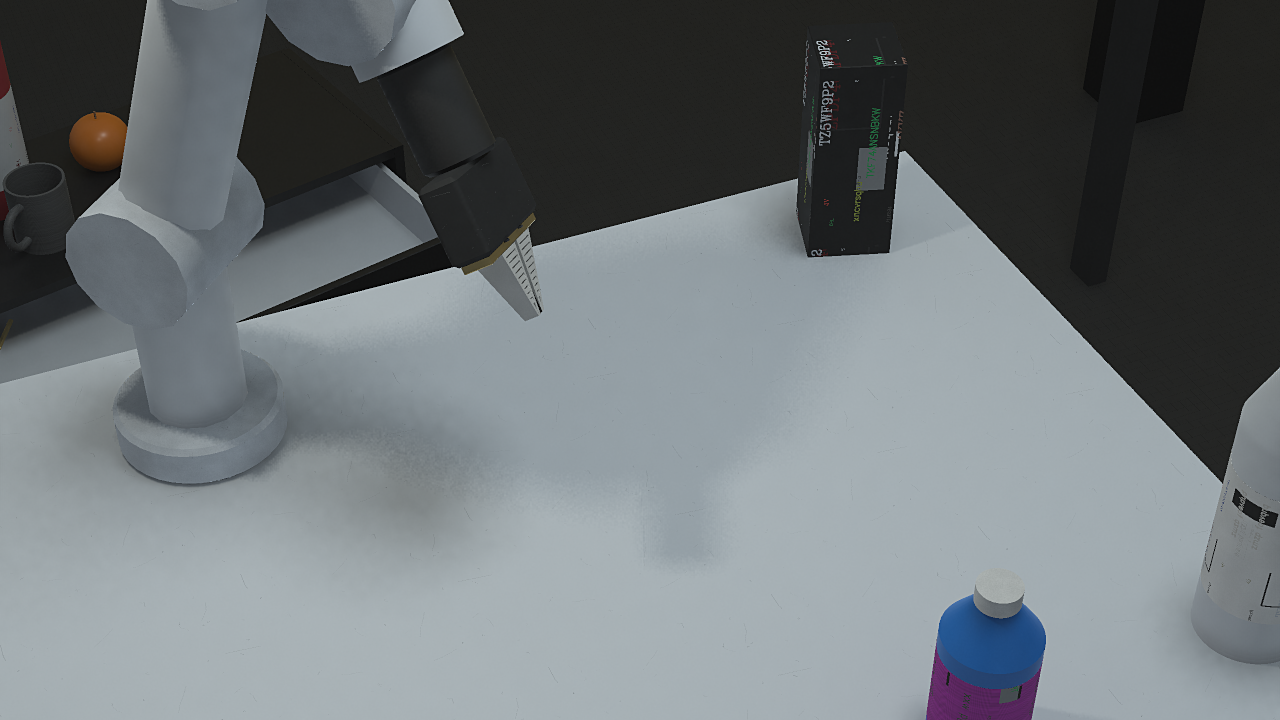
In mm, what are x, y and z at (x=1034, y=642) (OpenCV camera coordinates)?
(244, 175, 1244)

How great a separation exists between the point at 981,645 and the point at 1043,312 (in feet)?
1.625

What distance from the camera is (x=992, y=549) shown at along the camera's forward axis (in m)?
1.454

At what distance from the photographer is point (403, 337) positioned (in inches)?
64.55

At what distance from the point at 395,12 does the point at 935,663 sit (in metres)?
0.530

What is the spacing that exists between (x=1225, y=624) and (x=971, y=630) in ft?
0.743

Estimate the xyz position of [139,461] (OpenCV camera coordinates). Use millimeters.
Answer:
(-374, 76, 1504)

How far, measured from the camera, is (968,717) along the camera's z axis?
4.152 feet

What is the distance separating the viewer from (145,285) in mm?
1393

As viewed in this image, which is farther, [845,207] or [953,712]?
[845,207]

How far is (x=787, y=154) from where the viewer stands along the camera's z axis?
3323 millimetres

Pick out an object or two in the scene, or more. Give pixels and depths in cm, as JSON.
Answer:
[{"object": "box", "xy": [850, 138], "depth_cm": 164.6}]

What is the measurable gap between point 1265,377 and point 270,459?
1.801m

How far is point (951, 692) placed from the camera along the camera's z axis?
1.263m

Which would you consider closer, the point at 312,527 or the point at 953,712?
the point at 953,712

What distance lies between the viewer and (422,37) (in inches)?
49.94

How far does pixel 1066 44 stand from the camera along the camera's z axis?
358.9cm

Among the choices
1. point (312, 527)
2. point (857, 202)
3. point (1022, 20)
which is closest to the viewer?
point (312, 527)
